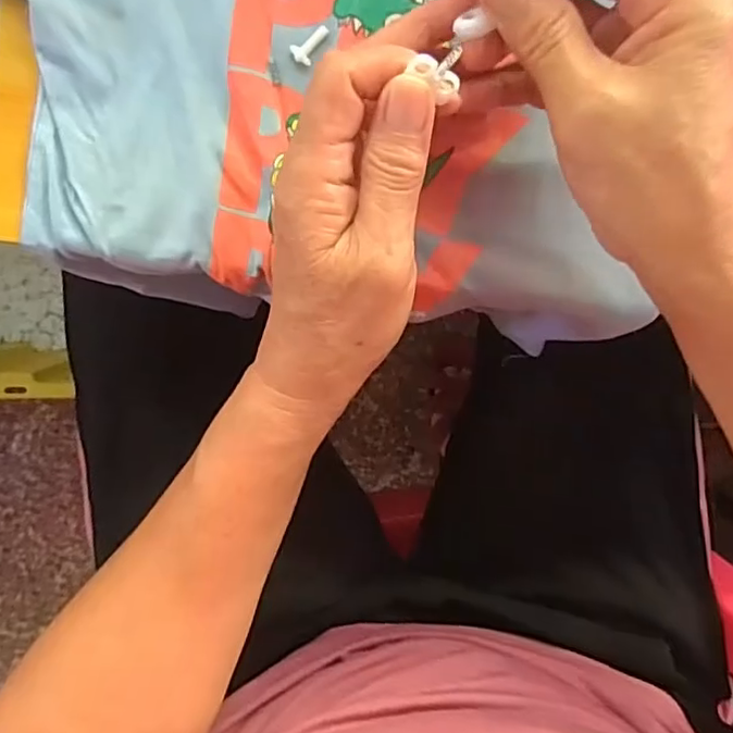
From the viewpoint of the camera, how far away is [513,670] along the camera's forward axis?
364 millimetres

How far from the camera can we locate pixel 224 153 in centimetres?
27.5

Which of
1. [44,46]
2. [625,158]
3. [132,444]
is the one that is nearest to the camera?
[625,158]

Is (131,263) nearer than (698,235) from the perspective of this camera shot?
No

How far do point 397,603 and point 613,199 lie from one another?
0.296m

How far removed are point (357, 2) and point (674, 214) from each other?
0.167 meters

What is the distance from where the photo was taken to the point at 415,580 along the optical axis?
42.8 centimetres

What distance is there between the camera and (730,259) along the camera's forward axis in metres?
0.200

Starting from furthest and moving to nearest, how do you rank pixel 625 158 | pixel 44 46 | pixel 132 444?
pixel 132 444, pixel 44 46, pixel 625 158

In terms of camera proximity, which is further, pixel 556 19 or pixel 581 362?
pixel 581 362

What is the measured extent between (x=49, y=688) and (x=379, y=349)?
19.4 centimetres

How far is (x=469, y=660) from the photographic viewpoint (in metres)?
0.367

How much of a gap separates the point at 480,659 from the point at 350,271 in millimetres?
253

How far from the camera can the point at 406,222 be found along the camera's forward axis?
8.55 inches

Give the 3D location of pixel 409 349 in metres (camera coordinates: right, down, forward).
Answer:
(0.057, -0.025, 0.839)

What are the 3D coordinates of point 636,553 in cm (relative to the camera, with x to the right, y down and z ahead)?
(16.9, 11.4, 41.3)

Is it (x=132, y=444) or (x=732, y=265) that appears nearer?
(x=732, y=265)

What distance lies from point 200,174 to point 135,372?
15.6 cm

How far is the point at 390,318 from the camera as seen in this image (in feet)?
0.751

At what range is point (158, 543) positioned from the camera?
0.274 meters

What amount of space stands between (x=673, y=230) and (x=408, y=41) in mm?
115

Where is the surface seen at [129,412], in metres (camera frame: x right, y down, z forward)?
(-0.142, 0.026, 0.385)

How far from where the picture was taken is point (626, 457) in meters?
0.418
